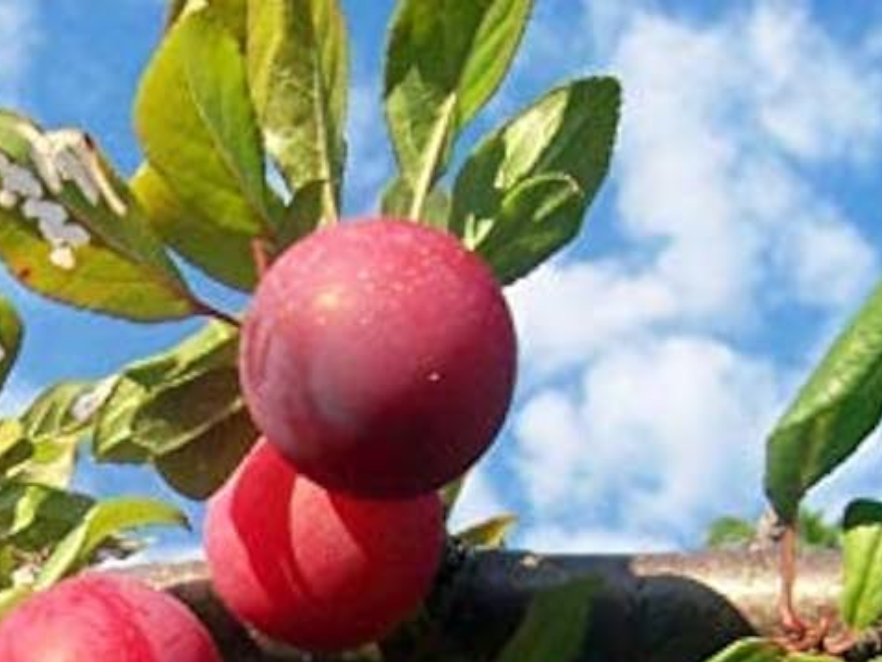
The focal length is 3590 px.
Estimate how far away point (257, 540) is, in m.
0.606
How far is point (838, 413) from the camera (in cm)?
61.9
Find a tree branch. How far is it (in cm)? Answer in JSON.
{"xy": [437, 646], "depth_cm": 63.6}
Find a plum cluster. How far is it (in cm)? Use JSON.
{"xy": [357, 428], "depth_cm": 57.1}
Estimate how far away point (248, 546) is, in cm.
60.7
